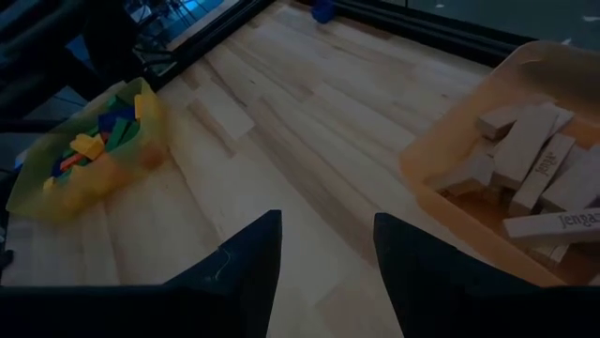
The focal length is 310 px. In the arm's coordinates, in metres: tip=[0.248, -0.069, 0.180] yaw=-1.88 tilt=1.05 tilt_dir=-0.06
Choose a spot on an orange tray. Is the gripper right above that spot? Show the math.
Orange tray: at (548, 69)
Spot straight below the gripper: (405, 320)
Gap right in the image: about 0.176 m
Gap up in the image: about 0.198 m
Image right, in the arm's axes = (cos(yaw), sin(yaw)) = (cos(-1.88), sin(-1.88)) = (-0.304, -0.953)
Image up, in the arm's axes = (-sin(yaw), cos(yaw)) = (0.953, -0.304)
Move = gap right * image right + gap up * image up = 0.176 * (-0.304, -0.953) + 0.198 * (0.953, -0.304) = (0.135, -0.228) m
Goal = tip + move = (0.248, -0.069) + (0.135, -0.228) = (0.383, -0.297) m
Distance to move = sqrt(0.135^2 + (-0.228)^2) = 0.265 m
Lined up (within 0.02 m)? 0.265 >= 0.02, so no
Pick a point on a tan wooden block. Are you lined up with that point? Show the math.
Tan wooden block: at (517, 151)
Spot straight below the gripper: (405, 320)
Gap right in the image: about 0.116 m
Gap up in the image: about 0.108 m
Image right, in the arm's axes = (cos(yaw), sin(yaw)) = (cos(-1.88), sin(-1.88)) = (-0.304, -0.953)
Image up, in the arm's axes = (-sin(yaw), cos(yaw)) = (0.953, -0.304)
Move = gap right * image right + gap up * image up = 0.116 * (-0.304, -0.953) + 0.108 * (0.953, -0.304) = (0.068, -0.143) m
Goal = tip + move = (0.248, -0.069) + (0.068, -0.143) = (0.316, -0.212) m
Distance to move = sqrt(0.068^2 + (-0.143)^2) = 0.158 m
Lined up (within 0.02 m)? 0.158 >= 0.02, so no
